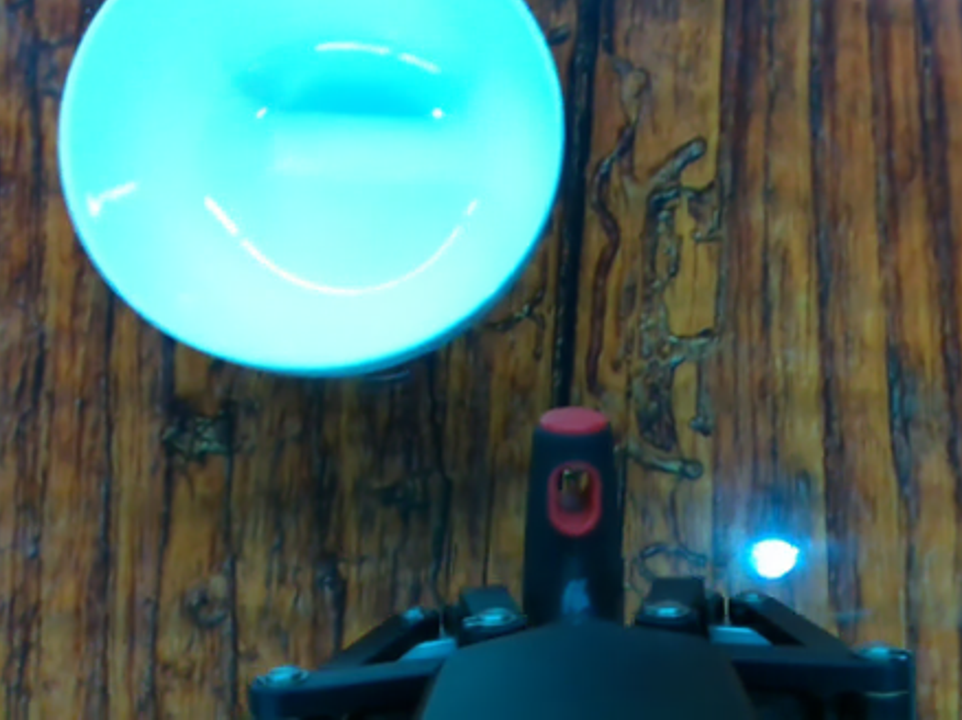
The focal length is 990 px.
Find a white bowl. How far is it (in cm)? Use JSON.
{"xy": [310, 108], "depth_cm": 37.3}
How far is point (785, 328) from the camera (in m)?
0.39
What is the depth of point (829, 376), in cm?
38.7
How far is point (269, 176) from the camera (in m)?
0.37
